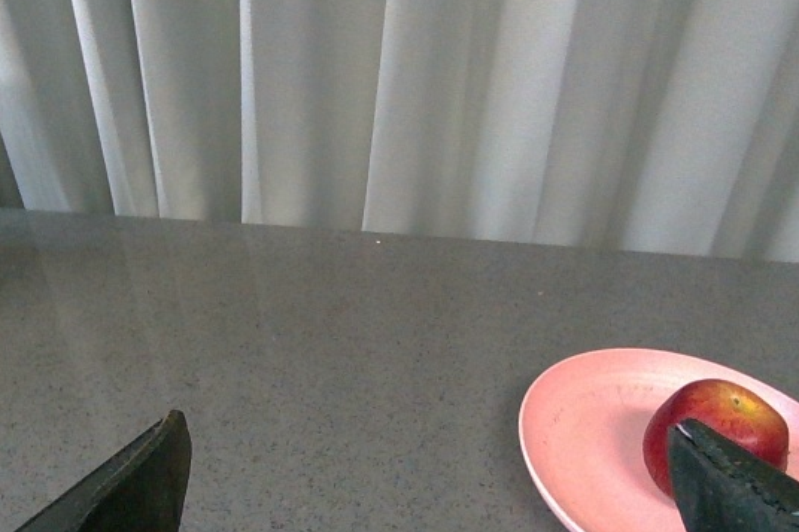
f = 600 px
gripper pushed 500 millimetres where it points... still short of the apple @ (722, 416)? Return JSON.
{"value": false}
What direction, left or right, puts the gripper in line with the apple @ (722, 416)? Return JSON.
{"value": "right"}
